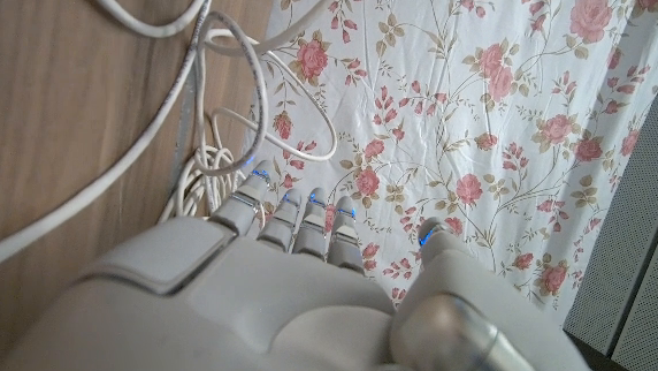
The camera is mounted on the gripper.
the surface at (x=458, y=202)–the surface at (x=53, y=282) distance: 61.6 cm
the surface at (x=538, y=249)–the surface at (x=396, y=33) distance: 55.4 cm
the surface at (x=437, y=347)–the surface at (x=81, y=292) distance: 7.2 cm
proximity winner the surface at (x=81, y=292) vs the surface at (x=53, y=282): the surface at (x=81, y=292)
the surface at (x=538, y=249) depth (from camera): 60.8 cm
